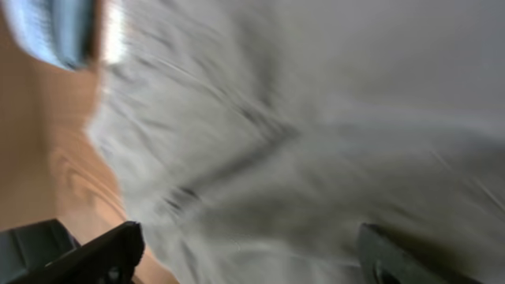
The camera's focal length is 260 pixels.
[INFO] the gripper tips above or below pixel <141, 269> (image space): above
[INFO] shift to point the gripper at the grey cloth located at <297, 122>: 3.2cm right, then 1.0cm up
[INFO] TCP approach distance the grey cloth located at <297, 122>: 9.4cm
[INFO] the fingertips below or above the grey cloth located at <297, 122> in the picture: below
